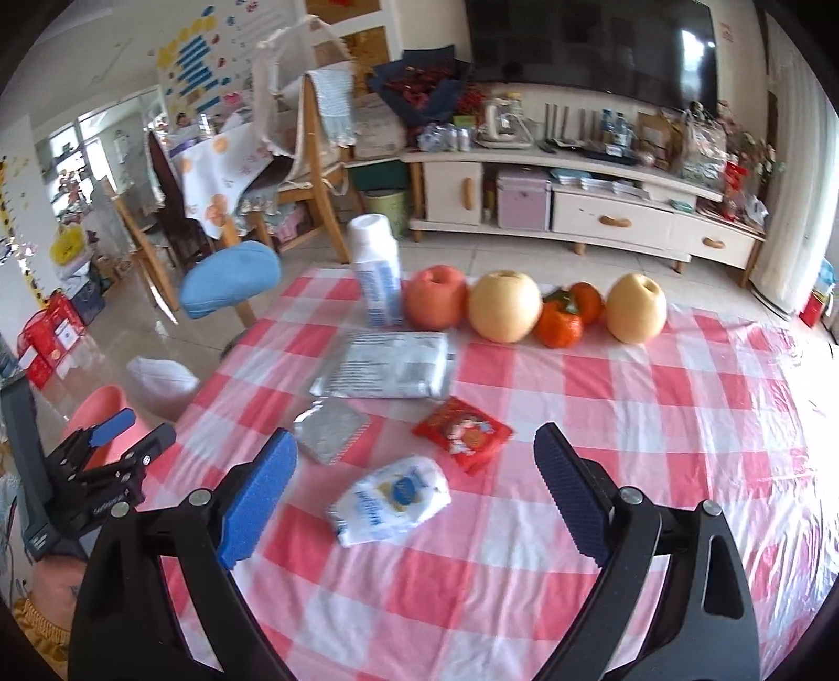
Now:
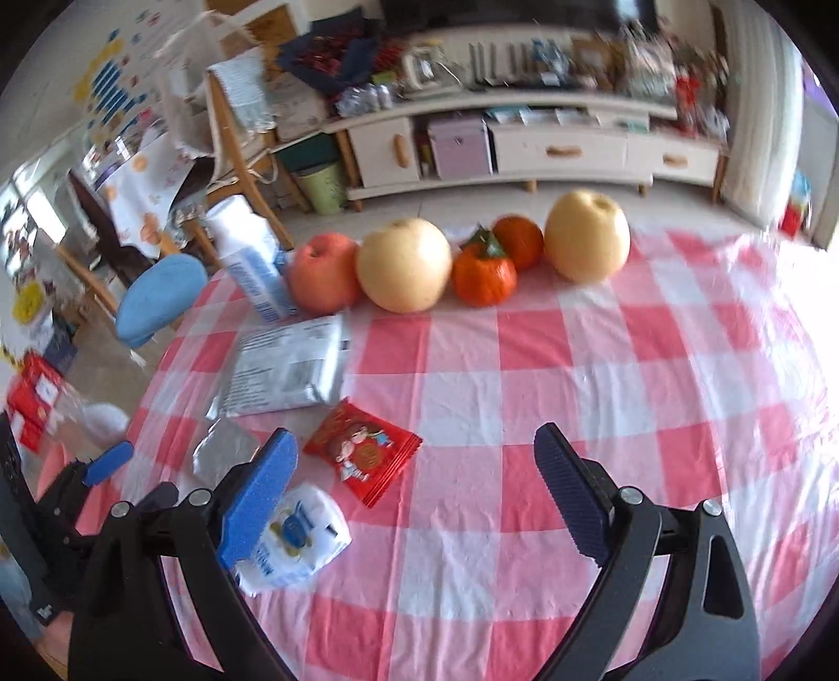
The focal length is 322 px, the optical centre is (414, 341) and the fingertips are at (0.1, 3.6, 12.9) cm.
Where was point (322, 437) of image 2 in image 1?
[435, 420]
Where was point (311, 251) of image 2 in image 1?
[432, 277]
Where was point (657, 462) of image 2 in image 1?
[665, 473]
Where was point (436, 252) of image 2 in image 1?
[532, 301]
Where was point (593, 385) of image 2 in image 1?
[626, 415]
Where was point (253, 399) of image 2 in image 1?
[366, 385]
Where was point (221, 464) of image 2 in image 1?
[326, 434]
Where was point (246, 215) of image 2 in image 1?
[385, 232]
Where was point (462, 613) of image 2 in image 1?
[527, 564]
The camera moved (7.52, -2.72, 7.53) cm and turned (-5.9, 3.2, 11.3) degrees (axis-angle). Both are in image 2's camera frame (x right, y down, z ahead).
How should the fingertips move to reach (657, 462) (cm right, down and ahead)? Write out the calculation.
In image 1: (665, 473)
Lens distortion: large, but it has little effect on this depth
Corrected for the turn = (665, 473) rotated by (5.9, -3.2, -11.3) degrees = (647, 386)
Shift in y = 386 - 462 = -76 px
Pixels from centre = 386 - 341 = 45 px
Depth = (focal length × move down - pixels from centre × move ahead) / shift = (322 × (-2.72) - 45 × 7.53) / (-76) = (-875.84 - 338.85) / (-76) = -1214.69 / (-76) = 16.0 cm
Right of the camera ≈ 16.5 cm
Down from the camera ≈ 8.1 cm
From the fingertips = (right, down, depth) - fingertips = (16.5, 8.1, 16.0) - (0.1, 3.6, 12.9) = (16.4, 4.5, 3.1) cm
Between the fingers? no
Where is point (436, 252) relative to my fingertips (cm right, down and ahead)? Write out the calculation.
In image 1: (532, 301)
Lens distortion: too large to triangulate
Depth ≈ 23.9 cm
Right of the camera ≈ 1.7 cm
Down from the camera ≈ -6.8 cm
From the fingertips = (right, down, depth) - fingertips = (1.7, -6.8, 23.9) - (0.1, 3.6, 12.9) = (1.6, -10.4, 11.0) cm
Between the fingers? no
